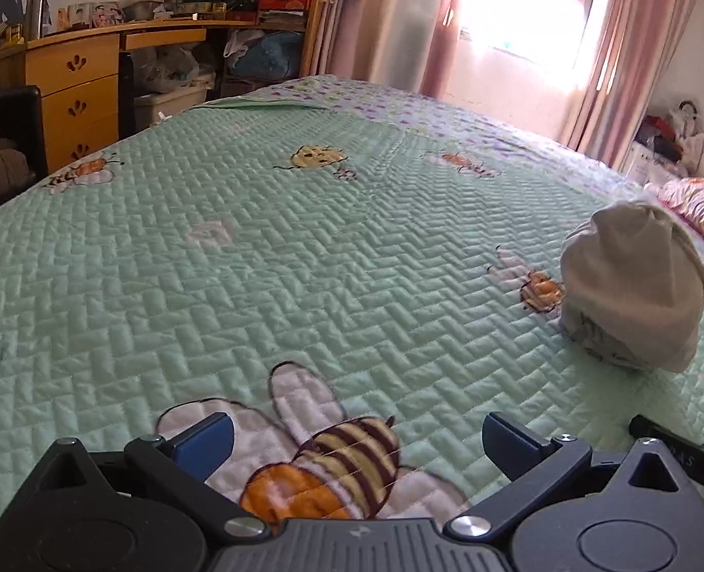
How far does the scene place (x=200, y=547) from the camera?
5.0 cm

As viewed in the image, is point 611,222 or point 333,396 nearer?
point 333,396

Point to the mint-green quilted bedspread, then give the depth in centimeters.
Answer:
(261, 275), 30.3 centimeters

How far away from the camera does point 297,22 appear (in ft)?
5.595

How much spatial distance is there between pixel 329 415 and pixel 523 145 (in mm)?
1163

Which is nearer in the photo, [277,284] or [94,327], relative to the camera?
[94,327]

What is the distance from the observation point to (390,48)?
1.913 m

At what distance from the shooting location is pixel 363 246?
36.8 centimetres

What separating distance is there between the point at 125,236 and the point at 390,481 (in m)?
0.302

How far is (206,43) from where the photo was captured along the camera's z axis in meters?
1.739

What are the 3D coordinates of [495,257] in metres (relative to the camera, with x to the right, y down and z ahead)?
(0.155, -0.033, 0.401)

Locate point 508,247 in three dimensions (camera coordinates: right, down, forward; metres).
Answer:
(0.189, -0.050, 0.441)

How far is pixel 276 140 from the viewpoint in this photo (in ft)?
1.899

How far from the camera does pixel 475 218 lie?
0.483 metres

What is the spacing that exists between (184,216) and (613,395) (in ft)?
1.406

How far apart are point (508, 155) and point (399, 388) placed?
872 mm

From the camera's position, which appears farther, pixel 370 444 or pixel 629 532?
pixel 370 444

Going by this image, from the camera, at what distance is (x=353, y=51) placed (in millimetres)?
1946
